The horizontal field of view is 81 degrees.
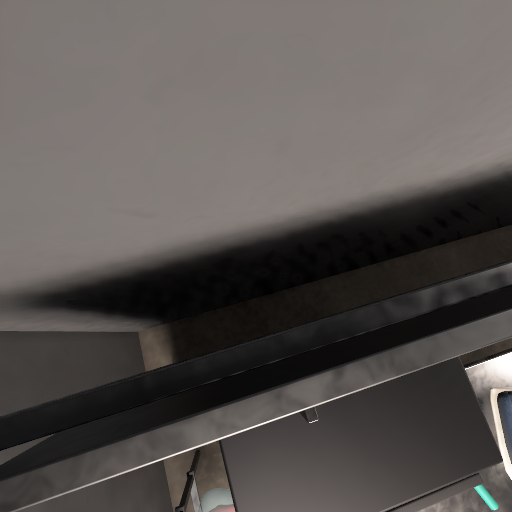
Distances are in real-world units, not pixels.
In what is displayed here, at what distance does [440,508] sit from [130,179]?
1788mm

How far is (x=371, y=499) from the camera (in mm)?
756

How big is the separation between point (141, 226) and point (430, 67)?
42.1 cm

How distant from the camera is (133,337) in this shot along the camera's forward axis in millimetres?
2049

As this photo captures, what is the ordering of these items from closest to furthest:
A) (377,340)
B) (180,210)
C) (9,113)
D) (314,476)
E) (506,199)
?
(9,113) → (180,210) → (377,340) → (314,476) → (506,199)

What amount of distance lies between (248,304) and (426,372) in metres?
1.54

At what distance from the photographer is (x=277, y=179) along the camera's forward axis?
17.72 inches

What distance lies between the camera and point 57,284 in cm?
62.5

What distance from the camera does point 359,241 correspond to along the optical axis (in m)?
1.19

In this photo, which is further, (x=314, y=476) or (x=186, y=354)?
(x=186, y=354)

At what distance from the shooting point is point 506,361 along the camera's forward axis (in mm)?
1477

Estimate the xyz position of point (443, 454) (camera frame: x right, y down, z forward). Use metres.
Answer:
(0.499, 0.528, 0.795)

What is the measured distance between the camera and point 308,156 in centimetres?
41.0

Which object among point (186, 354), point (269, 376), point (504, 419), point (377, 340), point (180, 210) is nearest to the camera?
point (180, 210)

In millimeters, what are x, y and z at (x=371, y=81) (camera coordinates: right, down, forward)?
(116, -175, 300)

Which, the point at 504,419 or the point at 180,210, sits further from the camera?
the point at 504,419

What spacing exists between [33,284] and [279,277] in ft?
3.65

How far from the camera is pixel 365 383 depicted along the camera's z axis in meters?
0.51

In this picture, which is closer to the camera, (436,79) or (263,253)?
(436,79)

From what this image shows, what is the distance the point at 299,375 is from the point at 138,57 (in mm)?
496

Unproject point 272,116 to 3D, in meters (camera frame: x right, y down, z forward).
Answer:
(0.017, -0.144, 0.307)

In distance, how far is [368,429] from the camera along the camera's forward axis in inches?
31.32

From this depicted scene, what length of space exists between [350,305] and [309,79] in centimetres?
225.9
